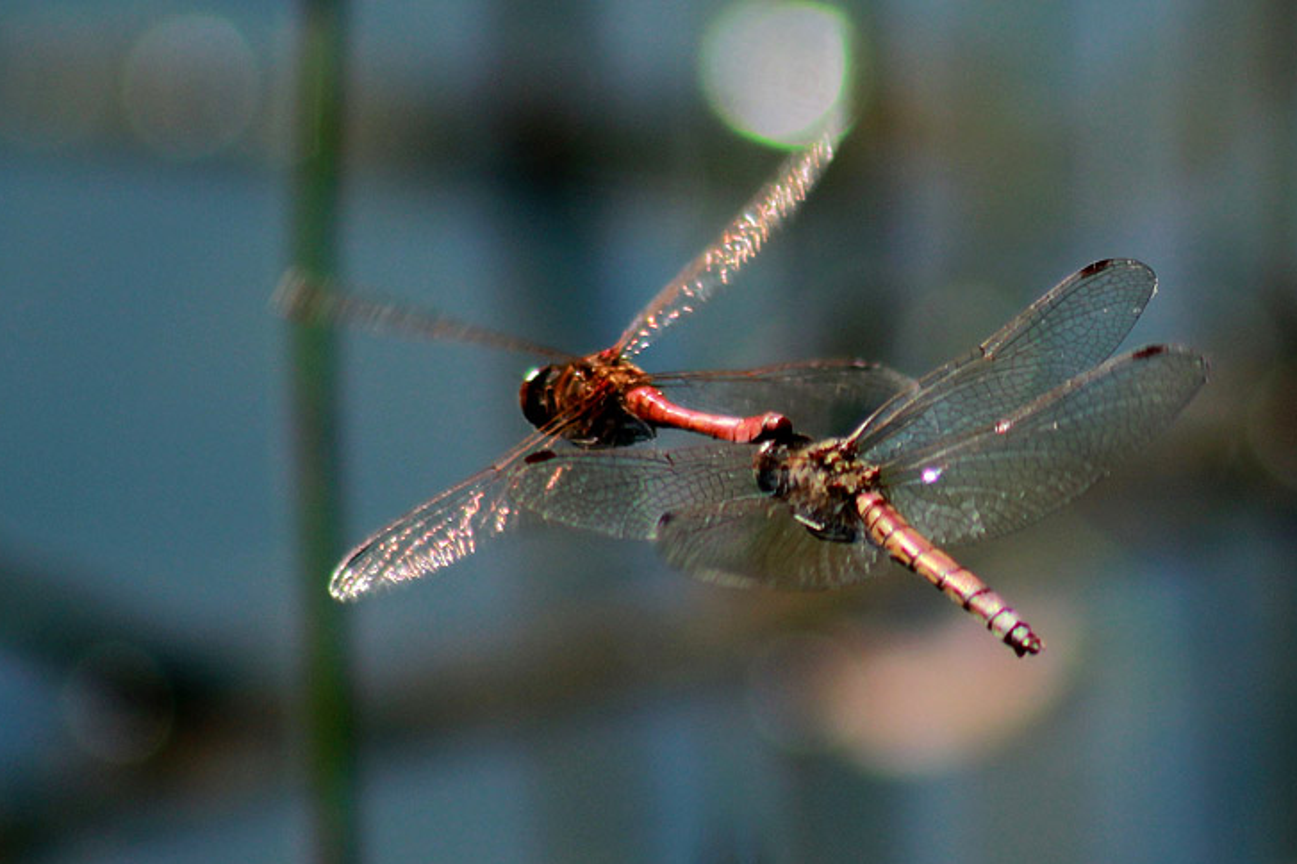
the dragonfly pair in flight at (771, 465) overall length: 0.080m.
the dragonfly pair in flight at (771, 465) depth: 0.189m.
